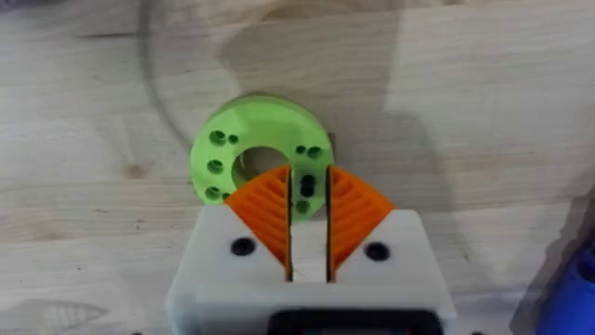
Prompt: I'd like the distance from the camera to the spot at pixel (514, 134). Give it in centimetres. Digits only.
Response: 22.0

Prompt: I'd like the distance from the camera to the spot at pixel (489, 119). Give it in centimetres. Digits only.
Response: 21.5

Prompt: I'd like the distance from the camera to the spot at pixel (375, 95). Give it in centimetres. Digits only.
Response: 20.7

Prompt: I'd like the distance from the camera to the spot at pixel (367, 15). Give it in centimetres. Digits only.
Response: 18.7

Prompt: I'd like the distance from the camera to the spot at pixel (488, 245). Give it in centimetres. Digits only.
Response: 26.2

